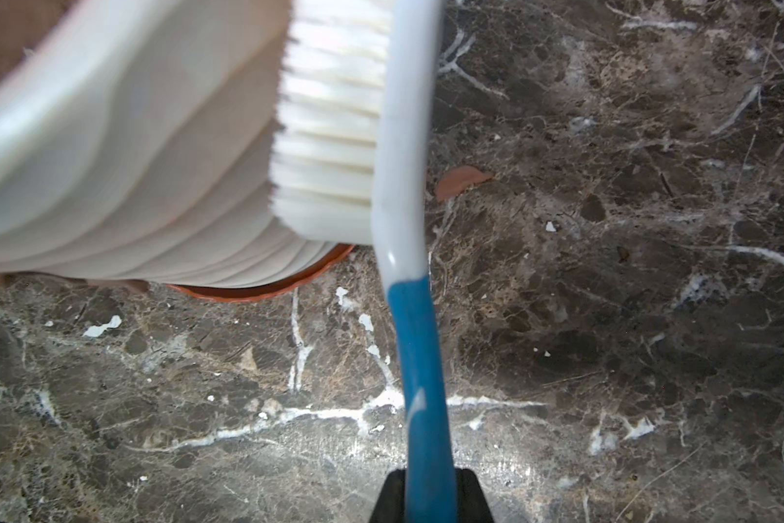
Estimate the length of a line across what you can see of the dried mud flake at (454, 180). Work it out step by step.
True span ~ 3.4 cm
Edge pixels: (434, 191), (479, 169)
Span in pixels = sqrt((479 - 434)**2 + (191 - 169)**2) = 50 px
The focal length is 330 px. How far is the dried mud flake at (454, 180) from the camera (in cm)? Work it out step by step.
Distance = focal length * true span / span in pixels = 330 * 3.4 / 50 = 22.4 cm
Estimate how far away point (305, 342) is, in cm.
22.8
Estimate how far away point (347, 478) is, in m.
0.22
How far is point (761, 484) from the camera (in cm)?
20.5
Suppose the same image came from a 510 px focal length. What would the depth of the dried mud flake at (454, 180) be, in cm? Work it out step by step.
Distance = focal length * true span / span in pixels = 510 * 3.4 / 50 = 34.7 cm
